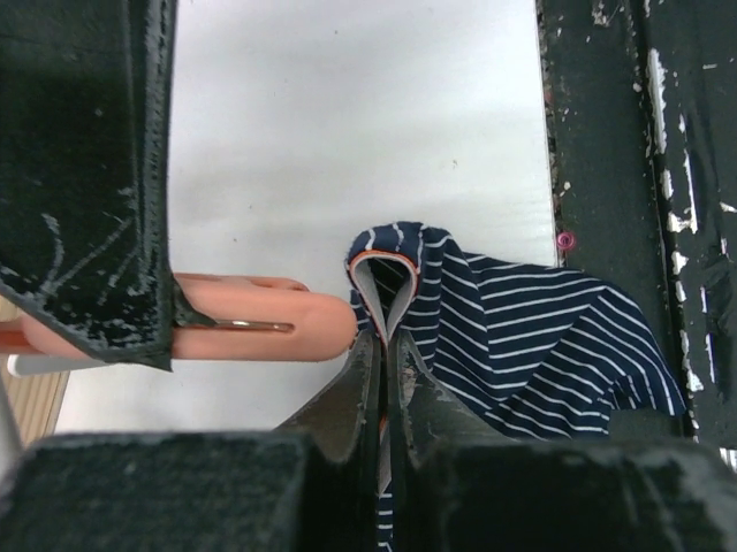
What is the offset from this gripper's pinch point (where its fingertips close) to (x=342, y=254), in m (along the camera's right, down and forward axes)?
(-0.019, -0.030, 0.112)

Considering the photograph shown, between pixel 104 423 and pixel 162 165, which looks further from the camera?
pixel 104 423

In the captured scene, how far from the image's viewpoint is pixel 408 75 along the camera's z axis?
0.258 m

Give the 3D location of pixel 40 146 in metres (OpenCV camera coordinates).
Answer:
(-0.046, -0.018, 0.072)

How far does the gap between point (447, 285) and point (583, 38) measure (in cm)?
14.2

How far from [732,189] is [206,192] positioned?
0.868 feet

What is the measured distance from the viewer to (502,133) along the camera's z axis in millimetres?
236

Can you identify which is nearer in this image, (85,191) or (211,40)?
(85,191)

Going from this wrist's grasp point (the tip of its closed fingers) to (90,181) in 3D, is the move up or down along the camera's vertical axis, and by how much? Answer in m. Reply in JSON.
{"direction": "up", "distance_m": 0.033}

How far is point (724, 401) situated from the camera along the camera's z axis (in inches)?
7.44

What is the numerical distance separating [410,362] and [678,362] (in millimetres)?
152

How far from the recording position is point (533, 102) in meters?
0.232

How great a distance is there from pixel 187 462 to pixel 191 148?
11.79 inches

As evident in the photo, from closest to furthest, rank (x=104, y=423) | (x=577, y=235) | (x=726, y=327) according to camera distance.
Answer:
(x=726, y=327) < (x=577, y=235) < (x=104, y=423)

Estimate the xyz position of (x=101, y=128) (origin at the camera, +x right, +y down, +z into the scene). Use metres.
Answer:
(-0.040, -0.022, 0.076)

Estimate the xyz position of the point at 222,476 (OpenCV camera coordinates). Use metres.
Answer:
(-0.010, 0.013, 0.033)

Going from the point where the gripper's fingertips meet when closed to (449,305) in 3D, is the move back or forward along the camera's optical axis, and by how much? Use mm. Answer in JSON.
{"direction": "forward", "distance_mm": 66}

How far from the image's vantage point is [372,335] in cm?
13.6

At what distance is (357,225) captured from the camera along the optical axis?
259 mm

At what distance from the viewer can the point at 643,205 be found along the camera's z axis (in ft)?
0.732

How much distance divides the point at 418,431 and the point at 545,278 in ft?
0.517

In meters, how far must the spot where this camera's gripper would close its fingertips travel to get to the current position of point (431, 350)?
0.069

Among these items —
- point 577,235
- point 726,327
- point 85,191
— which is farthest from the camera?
point 577,235

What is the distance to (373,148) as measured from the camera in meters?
0.260

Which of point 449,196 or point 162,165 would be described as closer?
point 162,165

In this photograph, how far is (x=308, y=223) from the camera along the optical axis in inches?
10.63

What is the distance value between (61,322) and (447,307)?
0.159 metres
